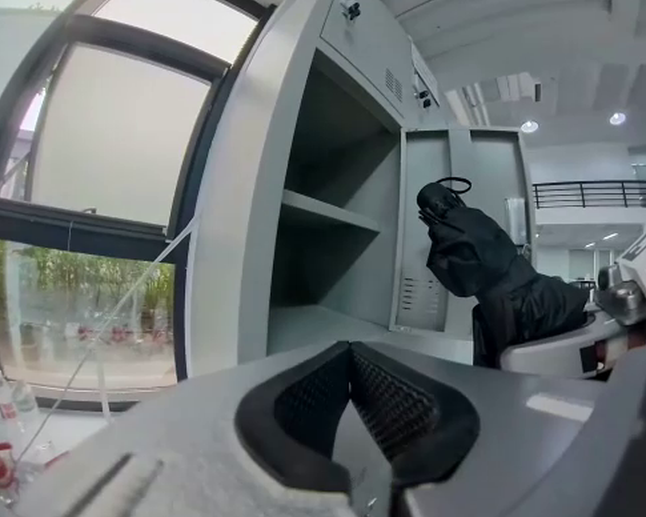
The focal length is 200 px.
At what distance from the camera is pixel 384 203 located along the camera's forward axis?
41.0 cm

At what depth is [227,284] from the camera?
212 mm

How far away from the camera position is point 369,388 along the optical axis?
0.283 ft

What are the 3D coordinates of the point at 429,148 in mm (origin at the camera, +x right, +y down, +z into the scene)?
(215, -227, 343)

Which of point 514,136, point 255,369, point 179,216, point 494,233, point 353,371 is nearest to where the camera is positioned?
point 255,369

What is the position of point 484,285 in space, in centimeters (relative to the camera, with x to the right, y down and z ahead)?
(14.0, 2.6, 14.3)

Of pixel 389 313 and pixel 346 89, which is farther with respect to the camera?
pixel 389 313

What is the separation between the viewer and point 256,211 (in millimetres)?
184

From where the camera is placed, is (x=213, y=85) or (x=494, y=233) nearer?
(x=494, y=233)

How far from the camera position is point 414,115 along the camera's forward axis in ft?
1.310

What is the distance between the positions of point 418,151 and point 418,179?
0.066 metres

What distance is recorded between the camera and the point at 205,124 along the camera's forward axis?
0.710 meters

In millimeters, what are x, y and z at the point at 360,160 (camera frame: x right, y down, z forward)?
(91, -250, 471)

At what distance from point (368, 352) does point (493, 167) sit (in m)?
0.421

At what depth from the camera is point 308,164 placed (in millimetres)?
639

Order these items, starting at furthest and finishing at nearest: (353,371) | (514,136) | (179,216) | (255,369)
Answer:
1. (179,216)
2. (514,136)
3. (353,371)
4. (255,369)

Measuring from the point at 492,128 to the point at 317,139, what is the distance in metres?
0.409

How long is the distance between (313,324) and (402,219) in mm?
263

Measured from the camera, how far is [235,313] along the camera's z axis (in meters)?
0.184

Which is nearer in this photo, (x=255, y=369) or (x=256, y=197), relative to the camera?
(x=255, y=369)

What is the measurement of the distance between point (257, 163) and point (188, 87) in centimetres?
101.9

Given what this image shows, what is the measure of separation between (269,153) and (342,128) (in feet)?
1.032

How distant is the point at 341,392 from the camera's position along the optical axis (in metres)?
0.098
